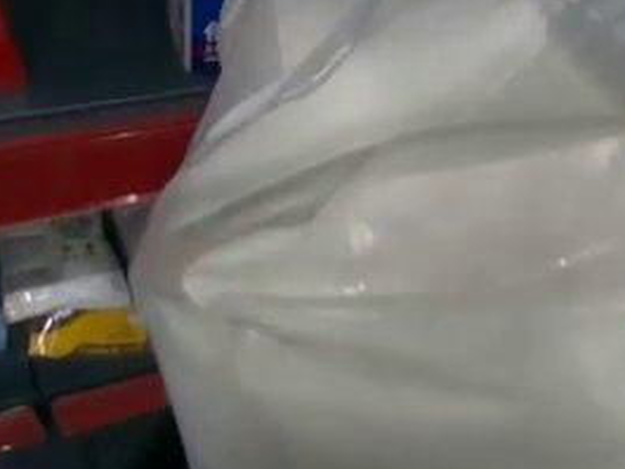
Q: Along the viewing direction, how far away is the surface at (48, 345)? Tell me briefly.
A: It's 743 mm away.
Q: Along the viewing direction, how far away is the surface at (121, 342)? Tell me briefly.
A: It's 750 mm away.
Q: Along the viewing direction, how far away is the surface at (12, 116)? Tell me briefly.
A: It's 356 mm away.
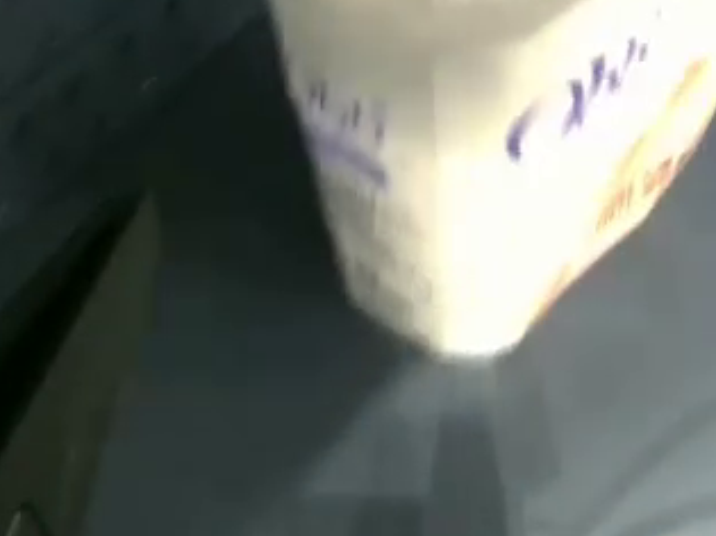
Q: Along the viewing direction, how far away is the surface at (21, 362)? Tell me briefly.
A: It's 91 mm away.
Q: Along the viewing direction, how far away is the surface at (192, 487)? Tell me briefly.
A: It's 269 mm away.
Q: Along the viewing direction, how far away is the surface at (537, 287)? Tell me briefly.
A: It's 241 mm away.
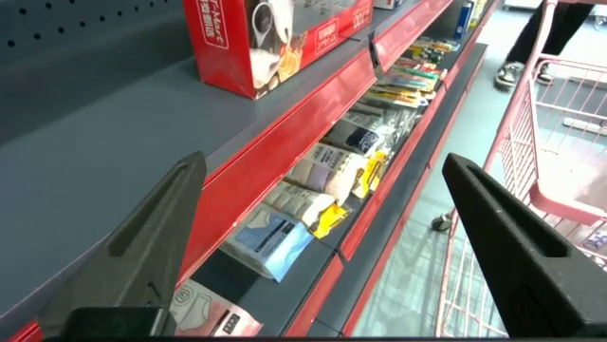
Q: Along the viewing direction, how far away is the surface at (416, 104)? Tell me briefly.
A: It's 1026 mm away.
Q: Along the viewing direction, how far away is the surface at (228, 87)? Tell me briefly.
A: It's 276 mm away.
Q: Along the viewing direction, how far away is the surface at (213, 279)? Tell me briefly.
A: It's 621 mm away.
